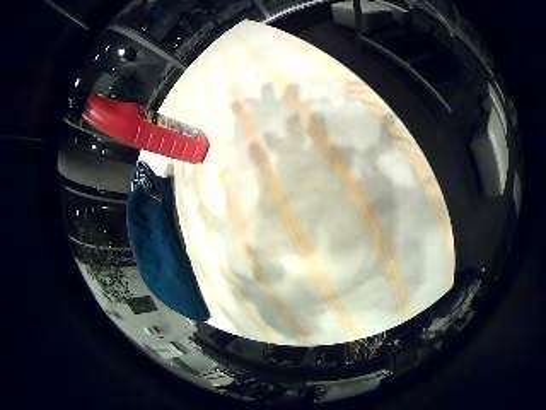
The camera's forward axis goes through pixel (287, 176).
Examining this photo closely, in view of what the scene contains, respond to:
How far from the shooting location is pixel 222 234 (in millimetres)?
145

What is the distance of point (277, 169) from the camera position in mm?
133

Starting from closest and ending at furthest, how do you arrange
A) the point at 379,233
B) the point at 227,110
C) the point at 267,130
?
the point at 379,233 < the point at 267,130 < the point at 227,110

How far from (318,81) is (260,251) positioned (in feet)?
0.687

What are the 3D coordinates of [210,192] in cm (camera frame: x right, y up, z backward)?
(-11.5, -3.1, -16.3)

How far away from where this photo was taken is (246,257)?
0.419 ft

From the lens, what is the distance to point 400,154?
9.4cm

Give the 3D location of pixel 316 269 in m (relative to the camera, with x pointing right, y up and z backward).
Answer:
(0.024, -0.093, -0.102)

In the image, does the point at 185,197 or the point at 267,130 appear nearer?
the point at 267,130

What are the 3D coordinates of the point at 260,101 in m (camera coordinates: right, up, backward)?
(-0.042, 0.094, -0.160)

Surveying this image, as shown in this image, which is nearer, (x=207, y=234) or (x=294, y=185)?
(x=294, y=185)

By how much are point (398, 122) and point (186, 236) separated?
0.347m

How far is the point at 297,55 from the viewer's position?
15.7cm

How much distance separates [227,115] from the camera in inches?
7.07

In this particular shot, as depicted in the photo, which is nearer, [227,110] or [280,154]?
[280,154]

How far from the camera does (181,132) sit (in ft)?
0.439

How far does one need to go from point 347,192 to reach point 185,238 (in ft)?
0.910

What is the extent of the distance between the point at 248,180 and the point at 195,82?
40.4 centimetres

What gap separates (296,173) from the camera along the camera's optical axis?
125mm

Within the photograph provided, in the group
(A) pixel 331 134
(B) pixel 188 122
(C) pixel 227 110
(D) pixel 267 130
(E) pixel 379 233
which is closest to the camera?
(E) pixel 379 233

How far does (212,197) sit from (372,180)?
19.4 cm

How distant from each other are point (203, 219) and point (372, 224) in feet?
0.700

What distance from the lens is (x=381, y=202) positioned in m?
0.094
